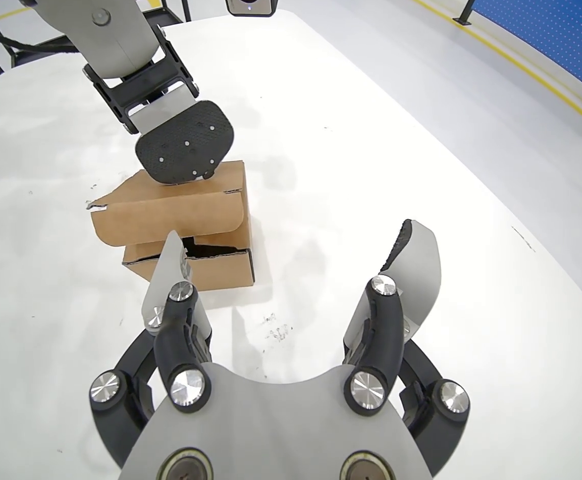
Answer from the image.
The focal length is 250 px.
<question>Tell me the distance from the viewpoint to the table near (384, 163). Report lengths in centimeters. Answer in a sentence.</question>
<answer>Along the camera's viewing axis, the table near (384, 163) is 31.1 centimeters out.</answer>
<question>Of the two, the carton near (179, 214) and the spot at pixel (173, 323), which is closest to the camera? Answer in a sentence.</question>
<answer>Of the carton near (179, 214) and the spot at pixel (173, 323), the one in front from the camera's view is the spot at pixel (173, 323).</answer>
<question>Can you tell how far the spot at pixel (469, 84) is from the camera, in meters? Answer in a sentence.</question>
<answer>Seen from the camera, the spot at pixel (469, 84) lies at a depth of 1.625 meters.</answer>
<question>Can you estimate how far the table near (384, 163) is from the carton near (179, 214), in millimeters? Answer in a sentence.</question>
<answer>The distance of the carton near (179, 214) from the table near (384, 163) is about 265 millimeters.</answer>
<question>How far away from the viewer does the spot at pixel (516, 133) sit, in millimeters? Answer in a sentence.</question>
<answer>The camera sees the spot at pixel (516, 133) at a depth of 1427 millimeters.</answer>
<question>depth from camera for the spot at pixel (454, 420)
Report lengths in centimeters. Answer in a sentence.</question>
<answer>The estimated depth of the spot at pixel (454, 420) from the camera is 6.6 centimeters.</answer>
